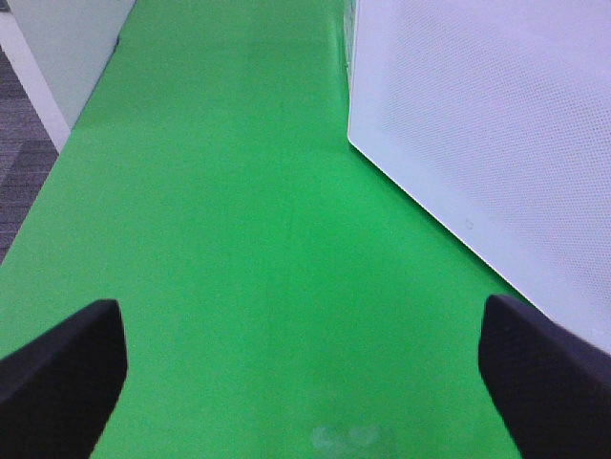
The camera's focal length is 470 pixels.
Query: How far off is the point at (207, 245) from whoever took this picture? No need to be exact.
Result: 0.45 m.
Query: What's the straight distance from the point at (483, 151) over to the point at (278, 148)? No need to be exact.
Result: 0.24 m.
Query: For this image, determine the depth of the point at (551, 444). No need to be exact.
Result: 0.09 m.
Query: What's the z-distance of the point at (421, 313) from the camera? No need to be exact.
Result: 0.39 m.
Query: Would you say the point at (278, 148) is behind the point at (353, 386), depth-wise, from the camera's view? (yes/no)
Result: Yes.
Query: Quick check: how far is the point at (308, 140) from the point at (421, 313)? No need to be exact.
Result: 0.24 m.
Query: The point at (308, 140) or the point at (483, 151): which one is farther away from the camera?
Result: The point at (308, 140).
